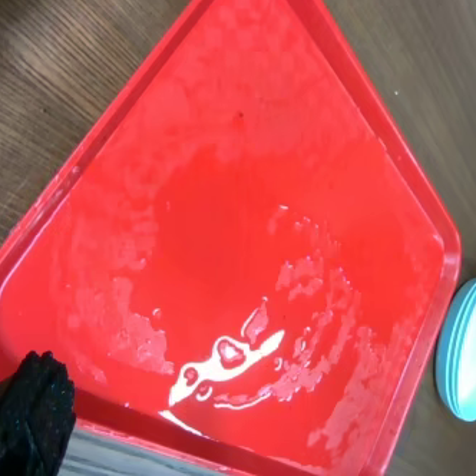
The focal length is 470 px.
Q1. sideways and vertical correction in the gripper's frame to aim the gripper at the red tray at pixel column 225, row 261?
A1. Left 4.9 cm and down 8.6 cm.

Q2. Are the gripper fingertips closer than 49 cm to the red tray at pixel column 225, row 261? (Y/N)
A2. Y.

